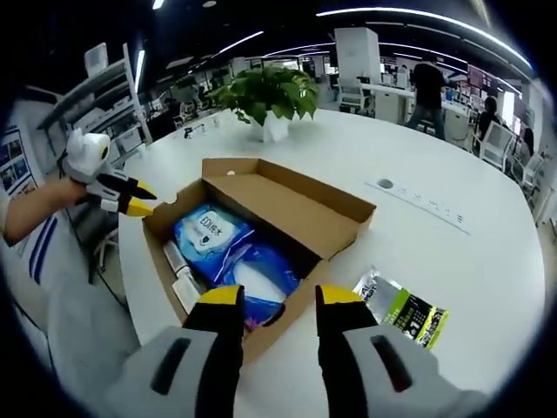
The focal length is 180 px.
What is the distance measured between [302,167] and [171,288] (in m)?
0.42

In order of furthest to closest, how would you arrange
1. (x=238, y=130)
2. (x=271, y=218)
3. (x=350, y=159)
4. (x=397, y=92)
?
(x=397, y=92) > (x=238, y=130) > (x=350, y=159) > (x=271, y=218)

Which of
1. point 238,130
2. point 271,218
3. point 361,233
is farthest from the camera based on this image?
point 238,130

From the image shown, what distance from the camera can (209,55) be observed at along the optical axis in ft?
14.45

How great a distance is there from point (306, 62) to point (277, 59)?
44.51 inches

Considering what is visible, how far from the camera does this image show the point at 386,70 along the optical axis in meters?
3.50

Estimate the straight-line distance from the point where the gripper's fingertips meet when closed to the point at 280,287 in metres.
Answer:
0.09

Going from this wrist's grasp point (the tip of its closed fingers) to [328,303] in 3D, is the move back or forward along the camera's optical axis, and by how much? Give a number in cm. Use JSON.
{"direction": "back", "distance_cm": 4.4}

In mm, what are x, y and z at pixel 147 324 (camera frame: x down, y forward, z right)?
(202, 201, -224)

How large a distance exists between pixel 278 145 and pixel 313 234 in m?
0.48

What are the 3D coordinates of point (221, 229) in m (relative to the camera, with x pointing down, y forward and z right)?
(0.038, 0.287, -0.094)

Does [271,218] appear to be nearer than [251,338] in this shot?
No

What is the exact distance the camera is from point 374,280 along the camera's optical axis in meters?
0.23

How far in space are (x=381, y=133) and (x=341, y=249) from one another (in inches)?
26.52

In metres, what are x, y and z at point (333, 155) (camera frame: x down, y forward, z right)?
(-0.153, 0.523, 0.165)

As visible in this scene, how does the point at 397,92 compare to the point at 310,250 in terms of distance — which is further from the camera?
the point at 397,92

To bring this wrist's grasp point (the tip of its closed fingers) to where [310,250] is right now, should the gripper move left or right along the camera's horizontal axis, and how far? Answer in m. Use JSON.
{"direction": "right", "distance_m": 0.021}

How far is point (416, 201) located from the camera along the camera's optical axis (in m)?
0.33

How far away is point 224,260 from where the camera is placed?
235 millimetres

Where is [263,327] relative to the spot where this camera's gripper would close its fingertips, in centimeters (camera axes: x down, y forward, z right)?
(5.2, 0.8, -2.5)

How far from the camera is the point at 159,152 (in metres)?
0.93

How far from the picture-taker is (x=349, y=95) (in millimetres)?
2599

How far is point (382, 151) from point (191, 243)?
59.9 centimetres

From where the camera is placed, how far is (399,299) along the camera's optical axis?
19.3 cm

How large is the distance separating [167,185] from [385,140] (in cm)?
81.3

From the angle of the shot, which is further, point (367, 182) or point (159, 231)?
point (367, 182)

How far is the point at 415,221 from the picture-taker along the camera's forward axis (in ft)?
0.95
